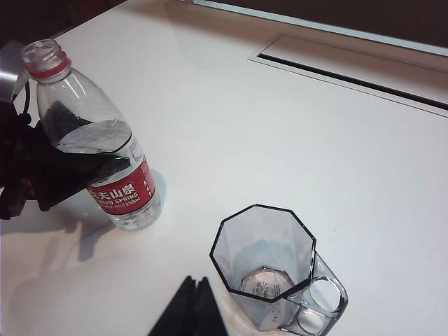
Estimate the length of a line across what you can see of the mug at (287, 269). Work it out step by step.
True span ≈ 7.1 cm
Endpoints: (235, 300), (316, 252)
Span in pixels = √((316 - 235)² + (300 - 252)²) = 94 px
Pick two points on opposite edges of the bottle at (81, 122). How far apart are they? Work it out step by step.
True span ≈ 22.0 cm
Endpoints: (24, 48), (155, 218)
Span in pixels = √((155 - 24)² + (218 - 48)²) = 215 px
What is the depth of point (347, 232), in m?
0.35
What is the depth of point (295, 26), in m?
0.68
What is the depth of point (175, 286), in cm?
33.5
